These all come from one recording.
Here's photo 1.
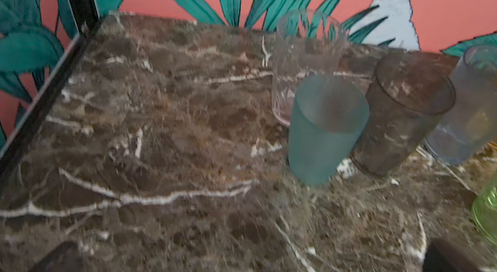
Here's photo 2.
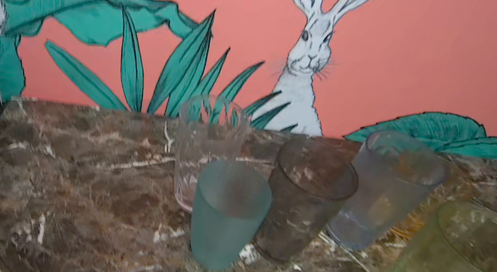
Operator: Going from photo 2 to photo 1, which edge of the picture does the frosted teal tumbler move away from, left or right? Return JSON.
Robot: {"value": "left"}
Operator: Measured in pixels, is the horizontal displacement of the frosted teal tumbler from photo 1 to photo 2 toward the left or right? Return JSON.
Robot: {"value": "left"}
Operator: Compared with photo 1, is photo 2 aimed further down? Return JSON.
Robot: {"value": "no"}
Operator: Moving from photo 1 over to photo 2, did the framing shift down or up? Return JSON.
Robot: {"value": "up"}
